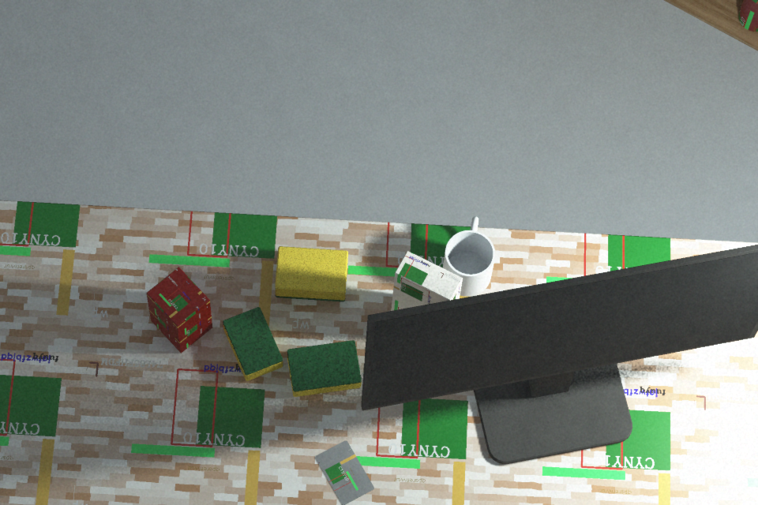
The camera depth at the monitor at (x=558, y=347) is 3.25 m.
The camera depth at the sponge at (x=253, y=343) is 3.47 m.
The 3D distance between the mug at (x=470, y=259) and the sponge at (x=253, y=343) comes to 0.36 m.
From the viewpoint of this photo, the spot at pixel (x=463, y=263) is 3.56 m away.
Looking through the camera, the mug at (x=470, y=259) is about 3.57 m away.
